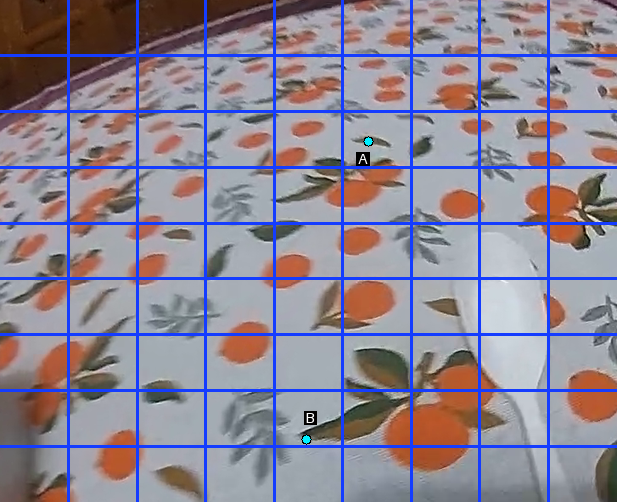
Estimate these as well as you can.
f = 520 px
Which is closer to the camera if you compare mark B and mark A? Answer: The nearer to the camera, of mark B and mark A, is mark B.
